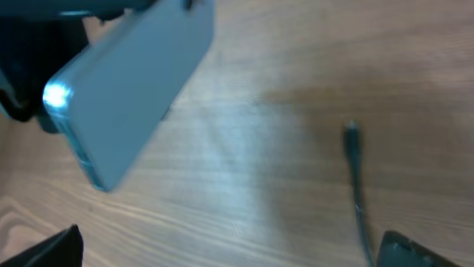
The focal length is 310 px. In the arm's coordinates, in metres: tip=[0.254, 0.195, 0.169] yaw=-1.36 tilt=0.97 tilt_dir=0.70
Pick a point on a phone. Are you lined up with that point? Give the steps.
Phone: at (111, 92)
Where the gripper would land, going straight down: (364, 252)
Offset right in the picture ≈ -0.048 m
Offset up in the picture ≈ 0.060 m
Picture right, in the arm's axes = (cos(yaw), sin(yaw)) = (cos(-1.36), sin(-1.36)) = (0.209, -0.978)
Picture up, in the arm's axes = (-sin(yaw), cos(yaw)) = (0.978, 0.209)
Move = offset right × picture right + offset up × picture up = -0.048 × (0.209, -0.978) + 0.060 × (0.978, 0.209) = (0.049, 0.059) m
New position = tip + move = (0.254, 0.195) + (0.049, 0.059) = (0.303, 0.254) m
Length of the move = √(0.049² + 0.059²) = 0.077 m
Lined up (within 0.02 m)? 0.077 ≥ 0.02, so no
